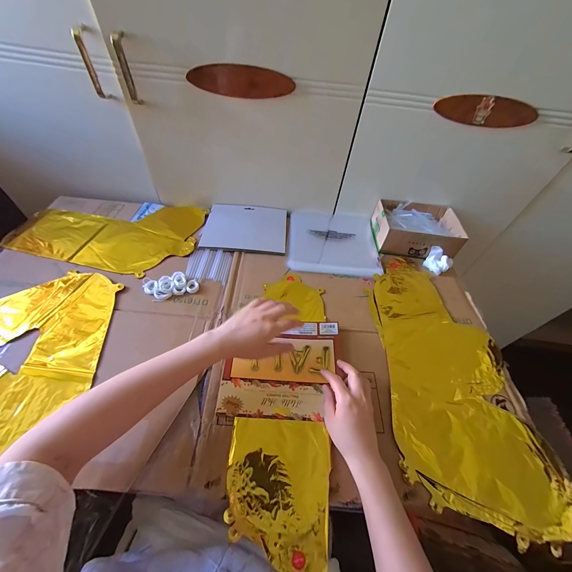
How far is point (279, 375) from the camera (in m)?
0.423
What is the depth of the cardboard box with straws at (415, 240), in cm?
63.5
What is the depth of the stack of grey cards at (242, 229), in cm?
62.1
